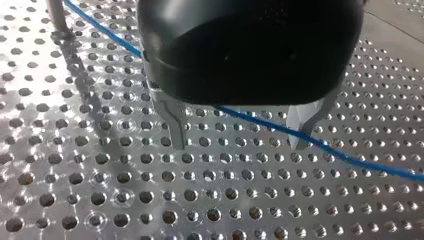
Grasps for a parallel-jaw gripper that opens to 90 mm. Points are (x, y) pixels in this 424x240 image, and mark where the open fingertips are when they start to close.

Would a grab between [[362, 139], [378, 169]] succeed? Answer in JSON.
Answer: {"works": false, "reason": "misses"}

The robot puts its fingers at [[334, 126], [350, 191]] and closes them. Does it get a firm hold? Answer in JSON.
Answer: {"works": false, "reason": "slips"}

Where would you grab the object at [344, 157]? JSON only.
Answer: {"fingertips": [[291, 140], [365, 181]]}

